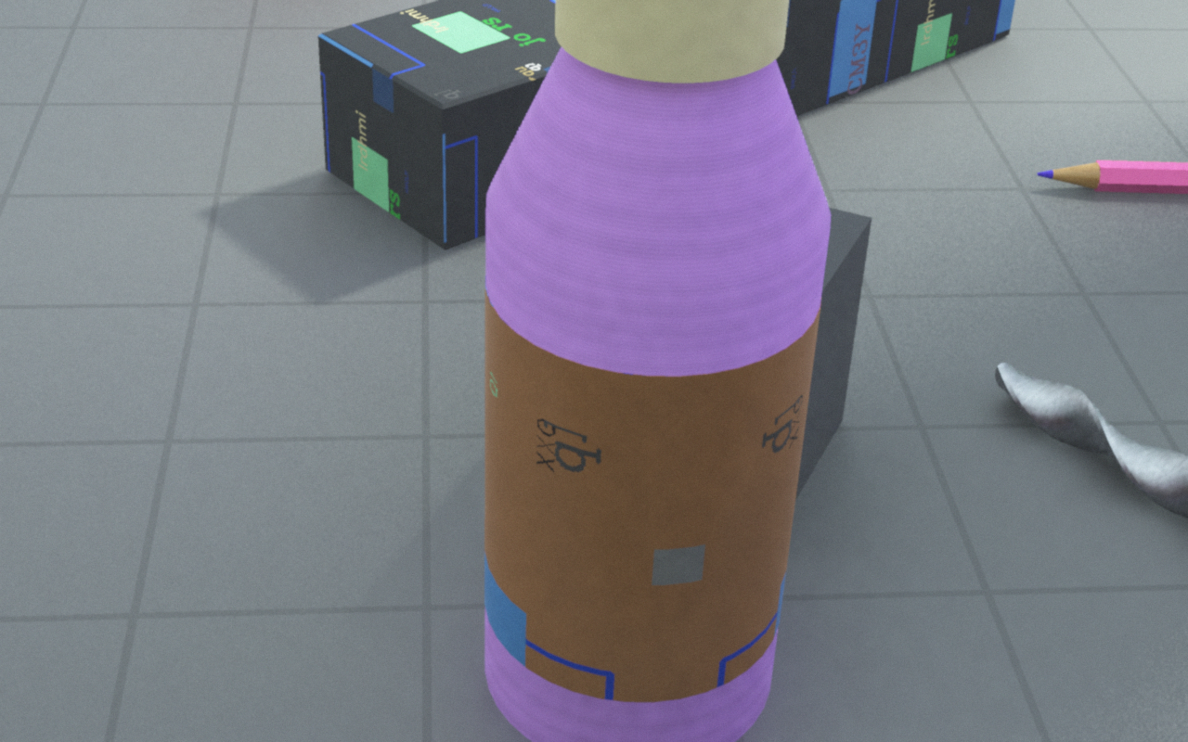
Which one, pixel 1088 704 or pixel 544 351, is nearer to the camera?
pixel 544 351

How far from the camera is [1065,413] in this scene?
0.343m

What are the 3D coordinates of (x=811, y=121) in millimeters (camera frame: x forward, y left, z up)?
(463, -58, 66)

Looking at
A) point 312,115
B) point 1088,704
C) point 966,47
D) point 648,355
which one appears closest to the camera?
point 648,355

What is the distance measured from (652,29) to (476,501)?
13.4cm

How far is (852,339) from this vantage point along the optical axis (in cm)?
33.8

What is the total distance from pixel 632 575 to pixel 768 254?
0.053m

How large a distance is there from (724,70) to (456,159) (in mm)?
179

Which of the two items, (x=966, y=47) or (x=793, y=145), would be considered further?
(x=966, y=47)

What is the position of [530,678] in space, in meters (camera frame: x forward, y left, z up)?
(0.268, 0.010, -0.047)

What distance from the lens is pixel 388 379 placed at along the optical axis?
0.357 m

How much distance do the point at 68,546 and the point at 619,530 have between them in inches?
4.63

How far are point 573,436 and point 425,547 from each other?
0.275 ft

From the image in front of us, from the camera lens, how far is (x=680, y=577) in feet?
0.818

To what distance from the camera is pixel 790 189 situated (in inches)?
8.96

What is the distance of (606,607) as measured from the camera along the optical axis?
0.829 ft

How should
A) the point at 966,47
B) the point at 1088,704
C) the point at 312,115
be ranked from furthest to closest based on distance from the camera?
the point at 966,47 > the point at 312,115 > the point at 1088,704

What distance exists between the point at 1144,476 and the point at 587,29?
16.6 centimetres

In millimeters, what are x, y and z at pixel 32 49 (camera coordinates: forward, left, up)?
(482, 155, 89)

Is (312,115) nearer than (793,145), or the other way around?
(793,145)

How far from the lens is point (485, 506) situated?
267 millimetres

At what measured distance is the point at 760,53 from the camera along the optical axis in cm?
21.8

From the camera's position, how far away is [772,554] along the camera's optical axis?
0.851 ft
